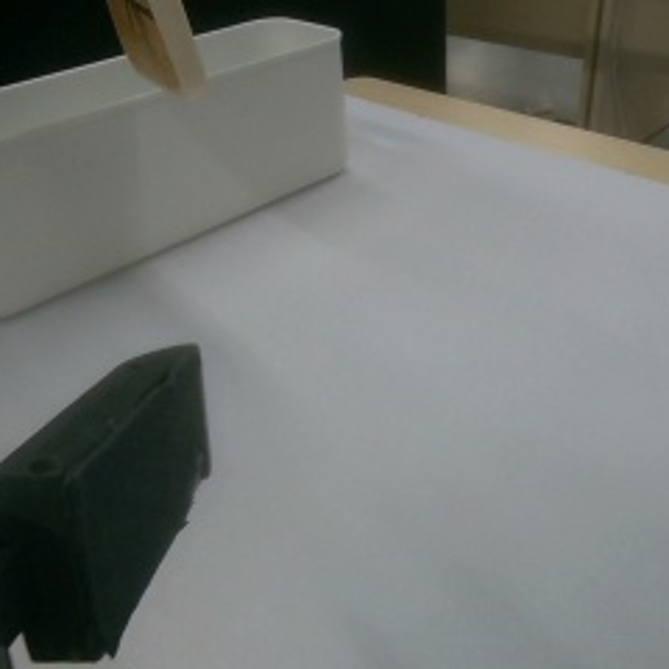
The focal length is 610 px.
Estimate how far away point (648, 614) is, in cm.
18.7
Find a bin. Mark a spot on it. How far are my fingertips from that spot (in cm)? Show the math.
Where the fingertips would meet: at (442, 370), depth: about 11.2 cm
Bin: at (104, 154), depth: about 32.6 cm
Ahead = object depth - fingertip depth = 32.6 - 11.2 = 21.4 cm
Right of the fingertips: about -16.6 cm
Down from the fingertips: about -10.4 cm
Straight-line distance = sqrt(ahead^2 + right^2 + down^2) = sqrt(21.4^2 + (-16.6)^2 + (-10.4)^2) = 29.0 cm
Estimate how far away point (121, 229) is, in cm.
35.2
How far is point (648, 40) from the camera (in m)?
1.520
